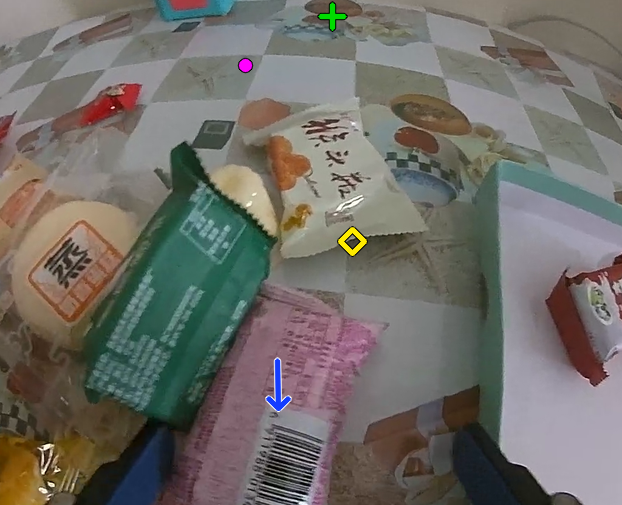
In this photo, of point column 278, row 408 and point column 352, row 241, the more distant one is point column 352, row 241.
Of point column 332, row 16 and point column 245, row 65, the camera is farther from point column 332, row 16.
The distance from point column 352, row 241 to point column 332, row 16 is 25 centimetres.
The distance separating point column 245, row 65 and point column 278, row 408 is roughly 24 centimetres.
